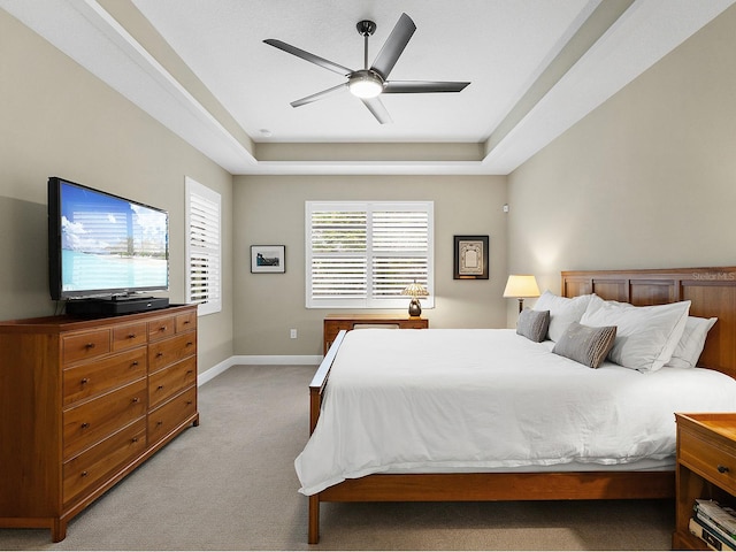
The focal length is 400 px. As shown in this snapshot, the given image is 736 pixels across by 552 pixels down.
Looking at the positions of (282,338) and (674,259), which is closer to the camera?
(674,259)

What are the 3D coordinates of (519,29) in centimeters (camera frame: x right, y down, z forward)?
(108, -177, 287)

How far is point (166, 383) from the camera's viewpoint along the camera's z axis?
9.63 ft

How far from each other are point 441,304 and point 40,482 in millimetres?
4627

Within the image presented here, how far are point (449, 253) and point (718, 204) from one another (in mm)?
3566

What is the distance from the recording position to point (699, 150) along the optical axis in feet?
7.68

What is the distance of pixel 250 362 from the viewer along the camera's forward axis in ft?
18.6

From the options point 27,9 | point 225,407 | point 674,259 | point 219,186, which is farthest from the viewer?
point 219,186

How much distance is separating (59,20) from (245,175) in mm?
3461

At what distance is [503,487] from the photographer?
1.99 m

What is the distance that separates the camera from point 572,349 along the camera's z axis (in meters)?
2.49

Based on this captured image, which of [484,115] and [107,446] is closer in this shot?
[107,446]

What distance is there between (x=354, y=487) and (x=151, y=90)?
311cm

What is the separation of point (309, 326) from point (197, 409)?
91.8 inches

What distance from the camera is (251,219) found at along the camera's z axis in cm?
568

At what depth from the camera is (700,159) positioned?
233 centimetres

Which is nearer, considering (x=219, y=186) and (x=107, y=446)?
(x=107, y=446)

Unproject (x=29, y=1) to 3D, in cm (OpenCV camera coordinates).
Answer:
(-175, -141, 207)

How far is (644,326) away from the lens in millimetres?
2287

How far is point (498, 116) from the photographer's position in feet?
14.6

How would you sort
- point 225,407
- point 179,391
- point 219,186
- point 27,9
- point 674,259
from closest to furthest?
1. point 27,9
2. point 674,259
3. point 179,391
4. point 225,407
5. point 219,186

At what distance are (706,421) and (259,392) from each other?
3.79 meters

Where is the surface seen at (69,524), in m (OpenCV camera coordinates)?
(-1.54, 1.29, 2.07)
